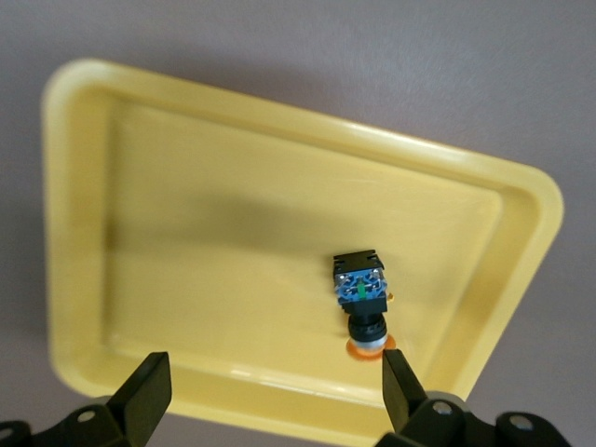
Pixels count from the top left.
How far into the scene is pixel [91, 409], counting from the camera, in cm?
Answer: 10.6
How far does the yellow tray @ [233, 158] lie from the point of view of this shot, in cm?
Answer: 25.0
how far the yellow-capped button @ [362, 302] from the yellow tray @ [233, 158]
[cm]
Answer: 13.6
